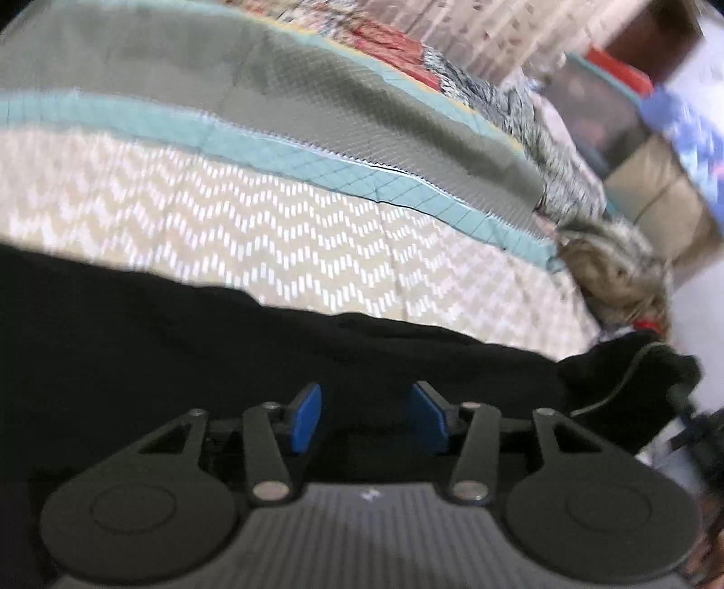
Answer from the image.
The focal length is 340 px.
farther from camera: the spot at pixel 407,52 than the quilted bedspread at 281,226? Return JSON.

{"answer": true}

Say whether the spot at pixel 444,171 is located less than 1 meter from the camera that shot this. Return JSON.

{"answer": true}

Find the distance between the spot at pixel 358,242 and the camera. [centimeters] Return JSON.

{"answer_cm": 33.9}

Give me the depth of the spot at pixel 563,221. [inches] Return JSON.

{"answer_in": 27.5}

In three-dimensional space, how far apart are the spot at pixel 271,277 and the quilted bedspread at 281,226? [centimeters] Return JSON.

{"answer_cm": 6.4}

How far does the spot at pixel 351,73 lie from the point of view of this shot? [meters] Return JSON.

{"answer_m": 0.444}

